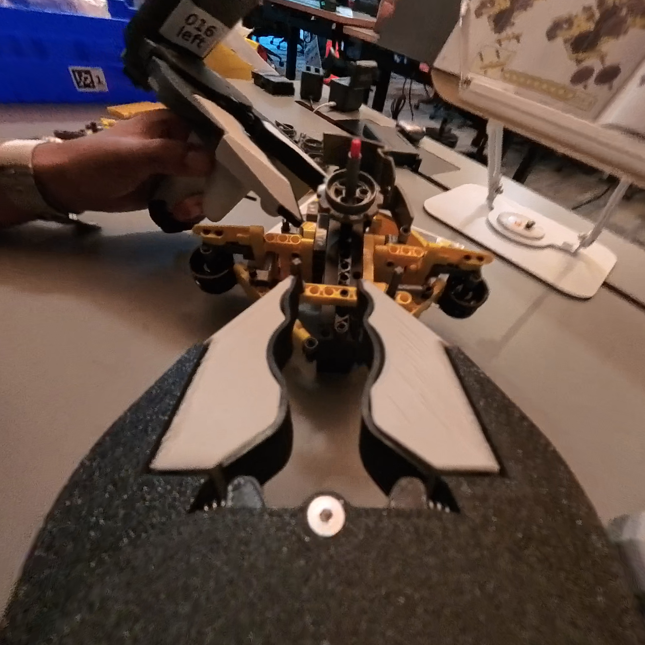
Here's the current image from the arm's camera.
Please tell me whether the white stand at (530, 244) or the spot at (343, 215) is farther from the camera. the white stand at (530, 244)
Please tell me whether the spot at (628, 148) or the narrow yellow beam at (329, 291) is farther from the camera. the spot at (628, 148)
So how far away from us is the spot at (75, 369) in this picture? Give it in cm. 20 cm
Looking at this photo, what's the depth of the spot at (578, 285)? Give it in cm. 35 cm
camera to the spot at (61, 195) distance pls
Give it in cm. 24 cm
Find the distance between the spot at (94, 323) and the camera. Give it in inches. 9 in
